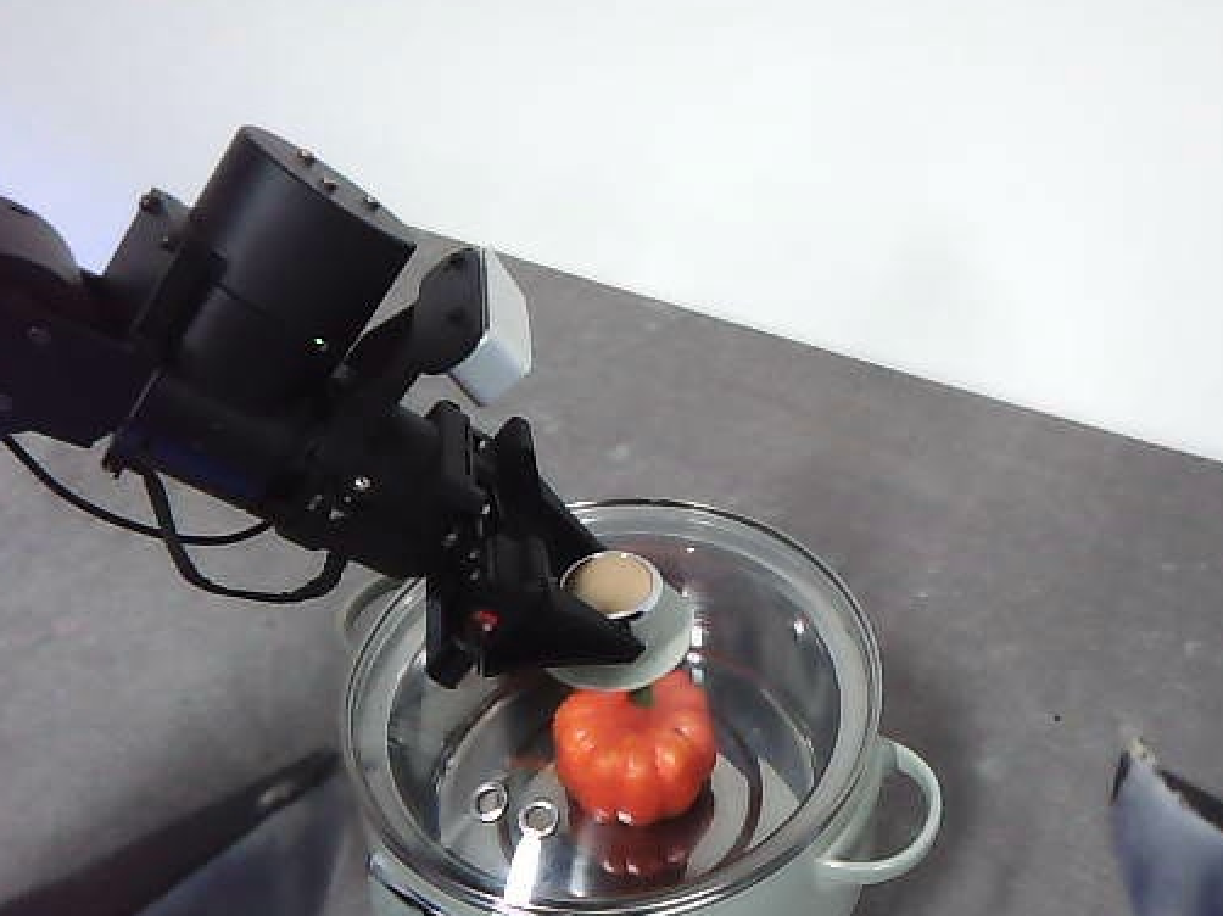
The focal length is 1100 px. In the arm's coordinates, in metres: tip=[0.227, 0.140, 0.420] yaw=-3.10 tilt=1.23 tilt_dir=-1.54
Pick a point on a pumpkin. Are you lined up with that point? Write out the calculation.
Pumpkin: pixel (634, 749)
Spot straight below the gripper: below the picture
Gap right in the picture ≈ -0.033 m
Gap up in the picture ≈ 0.244 m
Picture right, in the arm's axes = (cos(yaw), sin(yaw)) = (cos(-3.10), sin(-3.10)) = (-0.999, -0.042)
Picture up, in the arm's axes = (-sin(yaw), cos(yaw)) = (0.042, -0.999)
Move = gap right × picture right + gap up × picture up = -0.033 × (-0.999, -0.042) + 0.244 × (0.042, -0.999) = (0.043, -0.242) m
New position = tip + move = (0.227, 0.140) + (0.043, -0.242) = (0.270, -0.102) m
Length of the move = √(0.043² + (-0.242)²) = 0.246 m
Lined up (within 0.02 m)? 0.246 ≥ 0.02, so no
